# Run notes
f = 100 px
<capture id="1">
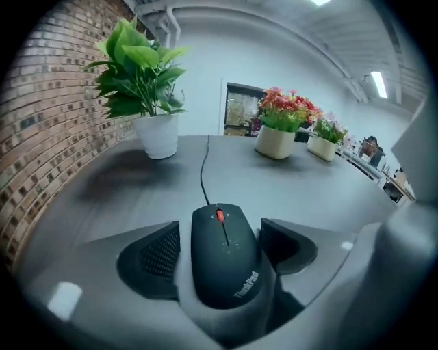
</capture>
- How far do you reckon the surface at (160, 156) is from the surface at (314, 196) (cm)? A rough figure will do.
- 37 centimeters.
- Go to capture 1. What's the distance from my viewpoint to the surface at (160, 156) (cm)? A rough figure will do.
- 25 centimeters.
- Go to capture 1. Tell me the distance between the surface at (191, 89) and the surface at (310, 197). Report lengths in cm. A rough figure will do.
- 218 centimeters.
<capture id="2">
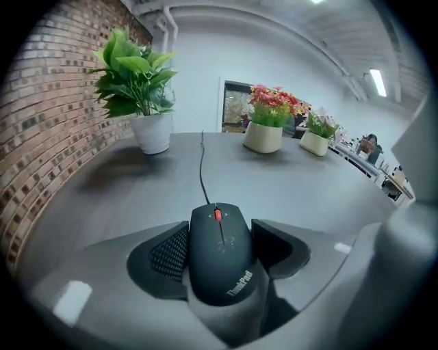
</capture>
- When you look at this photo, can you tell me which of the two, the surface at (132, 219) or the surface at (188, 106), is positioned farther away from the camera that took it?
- The surface at (188, 106).
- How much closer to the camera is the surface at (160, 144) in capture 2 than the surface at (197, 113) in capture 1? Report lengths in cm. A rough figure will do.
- 154 centimeters.
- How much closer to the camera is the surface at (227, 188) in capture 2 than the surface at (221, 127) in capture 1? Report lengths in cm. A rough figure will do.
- 186 centimeters.
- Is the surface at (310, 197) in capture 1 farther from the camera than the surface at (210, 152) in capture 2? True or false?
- False.
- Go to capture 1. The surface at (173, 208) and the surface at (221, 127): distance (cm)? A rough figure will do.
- 216 centimeters.
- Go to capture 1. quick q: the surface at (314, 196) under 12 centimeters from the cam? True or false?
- False.
